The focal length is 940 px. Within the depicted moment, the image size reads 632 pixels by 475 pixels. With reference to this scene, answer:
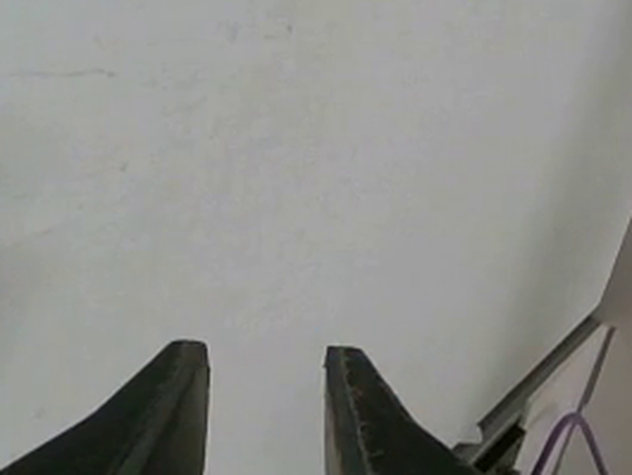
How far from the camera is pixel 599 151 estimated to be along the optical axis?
587 mm

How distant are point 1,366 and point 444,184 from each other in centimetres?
22.5

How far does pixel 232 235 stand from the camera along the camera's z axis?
0.879 ft

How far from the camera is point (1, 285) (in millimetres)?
198

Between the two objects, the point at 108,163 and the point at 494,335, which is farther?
the point at 494,335

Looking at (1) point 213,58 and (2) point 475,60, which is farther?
(2) point 475,60

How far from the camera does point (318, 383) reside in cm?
36.3

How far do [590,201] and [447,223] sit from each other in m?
0.248

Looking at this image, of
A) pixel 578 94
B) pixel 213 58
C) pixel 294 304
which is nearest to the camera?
pixel 213 58

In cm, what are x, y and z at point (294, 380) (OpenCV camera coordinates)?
(-0.8, 5.3, 34.4)

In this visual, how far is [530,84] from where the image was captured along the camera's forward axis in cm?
42.9

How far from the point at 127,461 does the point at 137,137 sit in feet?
0.432

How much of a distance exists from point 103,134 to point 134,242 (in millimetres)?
34

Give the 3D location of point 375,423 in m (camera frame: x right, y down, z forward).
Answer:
(0.007, 0.021, 0.106)

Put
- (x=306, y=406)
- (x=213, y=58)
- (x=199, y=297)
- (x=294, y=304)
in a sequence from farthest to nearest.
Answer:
(x=306, y=406)
(x=294, y=304)
(x=199, y=297)
(x=213, y=58)

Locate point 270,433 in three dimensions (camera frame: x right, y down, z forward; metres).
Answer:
(-0.017, 0.072, 0.344)

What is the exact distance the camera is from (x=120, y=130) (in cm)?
21.0

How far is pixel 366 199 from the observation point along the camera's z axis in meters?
0.331

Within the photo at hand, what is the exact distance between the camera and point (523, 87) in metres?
0.421

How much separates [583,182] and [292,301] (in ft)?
1.061

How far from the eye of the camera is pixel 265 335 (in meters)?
0.310

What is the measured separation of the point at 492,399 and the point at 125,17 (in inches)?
18.82
